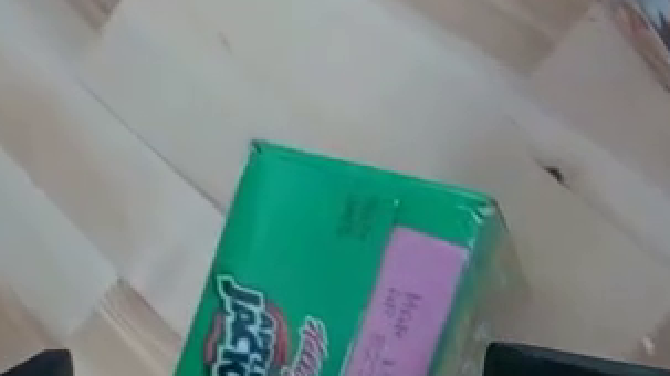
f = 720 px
Question: Estimate the extra distance from the camera to the spot at (399, 12) compared with the spot at (308, 169).
Answer: Approximately 143 mm

Question: Estimate the distance from the camera to the spot at (321, 87).
Answer: Approximately 267 mm

Question: Please compute the straight-line distance between the spot at (308, 169) and the spot at (626, 63).
Answer: Approximately 152 mm

Question: What's the depth to the spot at (339, 224)?
Answer: Approximately 118 mm

Question: Depth of the spot at (626, 63) from the viewer?
Answer: Approximately 239 mm

Question: Tell me the distance between the spot at (158, 98) and the spot at (399, 12).
Answer: Approximately 99 mm

